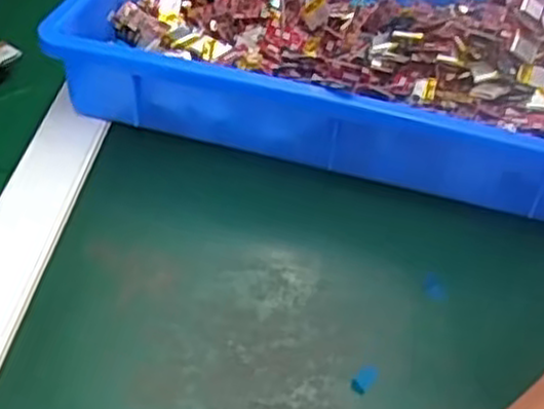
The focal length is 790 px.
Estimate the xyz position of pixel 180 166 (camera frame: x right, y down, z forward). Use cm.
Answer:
(-5.7, -2.3, 49.3)

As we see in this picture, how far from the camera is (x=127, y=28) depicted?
545 mm

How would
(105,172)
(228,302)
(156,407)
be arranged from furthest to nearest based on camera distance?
(105,172) → (228,302) → (156,407)

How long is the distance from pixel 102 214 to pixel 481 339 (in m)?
0.22

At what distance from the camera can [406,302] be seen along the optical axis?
0.42m

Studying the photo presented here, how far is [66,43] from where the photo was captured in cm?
46.3

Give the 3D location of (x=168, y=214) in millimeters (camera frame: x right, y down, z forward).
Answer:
(-59, 5, 458)

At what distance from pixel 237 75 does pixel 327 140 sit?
67 millimetres

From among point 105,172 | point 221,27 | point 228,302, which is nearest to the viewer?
point 228,302

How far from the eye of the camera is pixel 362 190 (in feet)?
1.60

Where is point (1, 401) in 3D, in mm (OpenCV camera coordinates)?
(-118, 86, 357)

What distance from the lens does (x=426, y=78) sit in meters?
0.54

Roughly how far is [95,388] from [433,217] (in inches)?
8.78

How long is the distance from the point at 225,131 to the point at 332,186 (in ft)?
0.24

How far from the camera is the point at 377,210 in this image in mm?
478

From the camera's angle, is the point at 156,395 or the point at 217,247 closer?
the point at 156,395

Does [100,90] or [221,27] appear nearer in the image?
[100,90]

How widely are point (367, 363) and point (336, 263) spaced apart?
68mm

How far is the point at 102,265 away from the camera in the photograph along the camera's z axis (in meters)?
0.42

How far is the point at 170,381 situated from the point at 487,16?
0.35 m

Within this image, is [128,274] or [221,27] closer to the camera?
[128,274]

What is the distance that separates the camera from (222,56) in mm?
508

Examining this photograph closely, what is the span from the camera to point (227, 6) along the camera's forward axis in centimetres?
54.4
